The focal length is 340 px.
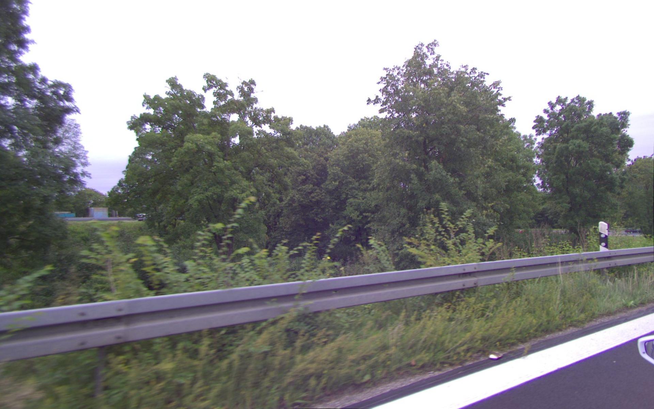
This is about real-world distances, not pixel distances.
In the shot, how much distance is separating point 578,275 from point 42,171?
15378mm

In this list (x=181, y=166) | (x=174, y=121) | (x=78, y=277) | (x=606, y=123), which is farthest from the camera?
(x=606, y=123)

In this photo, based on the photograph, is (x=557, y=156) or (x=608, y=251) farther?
(x=557, y=156)

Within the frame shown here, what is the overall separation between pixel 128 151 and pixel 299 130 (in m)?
8.62

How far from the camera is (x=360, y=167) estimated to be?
34.0m

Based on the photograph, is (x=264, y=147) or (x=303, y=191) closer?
(x=264, y=147)

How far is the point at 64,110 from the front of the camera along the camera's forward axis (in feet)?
47.2

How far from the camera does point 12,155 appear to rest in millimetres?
12716

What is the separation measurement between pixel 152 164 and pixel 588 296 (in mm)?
19132

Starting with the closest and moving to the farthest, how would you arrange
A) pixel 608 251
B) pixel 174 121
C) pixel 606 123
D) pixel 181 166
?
pixel 608 251 < pixel 181 166 < pixel 174 121 < pixel 606 123

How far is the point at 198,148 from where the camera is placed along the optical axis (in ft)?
49.6

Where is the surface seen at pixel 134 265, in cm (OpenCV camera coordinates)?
(-1389, 400, 2386)

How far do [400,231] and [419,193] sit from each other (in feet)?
6.08

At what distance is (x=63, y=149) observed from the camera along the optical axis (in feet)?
40.9

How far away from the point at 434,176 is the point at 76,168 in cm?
1311

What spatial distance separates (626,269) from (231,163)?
49.2 feet

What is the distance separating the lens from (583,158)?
2504cm

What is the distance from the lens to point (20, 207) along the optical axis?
1235 centimetres

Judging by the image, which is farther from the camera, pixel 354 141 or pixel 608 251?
pixel 354 141

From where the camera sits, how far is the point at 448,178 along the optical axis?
9.81m

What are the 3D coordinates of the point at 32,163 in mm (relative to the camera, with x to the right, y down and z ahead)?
(-9660, -1374, 10912)

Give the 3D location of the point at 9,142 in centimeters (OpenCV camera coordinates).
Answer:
(-1065, -206, 1114)

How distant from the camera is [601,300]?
5080 mm
